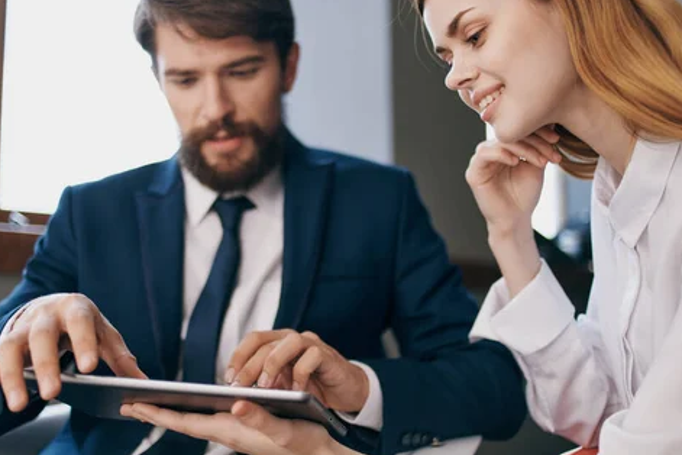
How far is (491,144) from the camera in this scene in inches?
52.9

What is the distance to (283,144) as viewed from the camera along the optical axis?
5.36 ft

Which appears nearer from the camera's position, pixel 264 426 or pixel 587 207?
pixel 264 426

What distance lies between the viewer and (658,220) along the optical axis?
109cm

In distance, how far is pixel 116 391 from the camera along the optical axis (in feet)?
2.98

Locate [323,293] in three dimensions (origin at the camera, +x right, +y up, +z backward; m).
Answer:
(-0.03, -0.12, -1.51)

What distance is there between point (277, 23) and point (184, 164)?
32cm

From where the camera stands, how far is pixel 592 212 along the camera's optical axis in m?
1.37

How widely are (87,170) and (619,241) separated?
5.01 feet

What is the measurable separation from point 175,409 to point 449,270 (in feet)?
2.50

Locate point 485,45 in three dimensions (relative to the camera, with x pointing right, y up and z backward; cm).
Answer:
(19, 24, -112)

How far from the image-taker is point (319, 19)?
274 cm

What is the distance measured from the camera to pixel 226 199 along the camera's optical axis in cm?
155

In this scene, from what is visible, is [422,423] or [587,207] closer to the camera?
[422,423]

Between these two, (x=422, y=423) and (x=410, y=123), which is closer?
(x=422, y=423)

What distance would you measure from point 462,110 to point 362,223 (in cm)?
138

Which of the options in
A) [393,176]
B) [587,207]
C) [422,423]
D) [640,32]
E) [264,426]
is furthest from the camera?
[587,207]

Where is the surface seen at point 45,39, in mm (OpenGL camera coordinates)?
(-782, 496, -2227)

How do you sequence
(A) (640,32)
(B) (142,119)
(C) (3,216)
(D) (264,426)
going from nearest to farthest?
(D) (264,426)
(A) (640,32)
(C) (3,216)
(B) (142,119)

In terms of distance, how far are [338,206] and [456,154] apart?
1.30m

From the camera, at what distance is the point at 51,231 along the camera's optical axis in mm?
1533

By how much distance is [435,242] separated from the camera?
1.64 m

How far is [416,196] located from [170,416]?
2.73 feet
